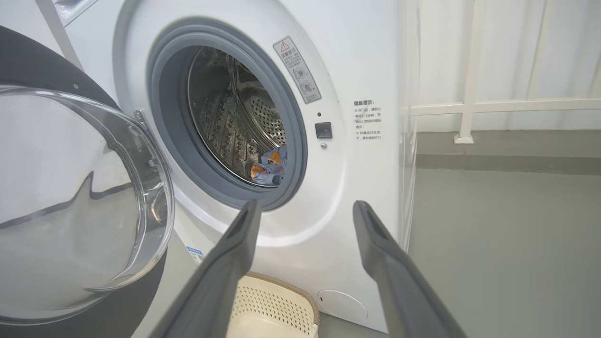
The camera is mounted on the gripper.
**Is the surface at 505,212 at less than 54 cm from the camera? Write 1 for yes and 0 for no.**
0

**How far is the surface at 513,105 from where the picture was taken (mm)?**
Close to 929 mm.

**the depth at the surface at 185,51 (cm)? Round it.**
It's about 39 cm away.

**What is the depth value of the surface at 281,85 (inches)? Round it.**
Depth: 12 in.

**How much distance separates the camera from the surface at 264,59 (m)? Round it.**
The surface at 264,59 sits about 0.31 m away.

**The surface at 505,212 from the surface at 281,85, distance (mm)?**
Roughly 836 mm in a straight line.

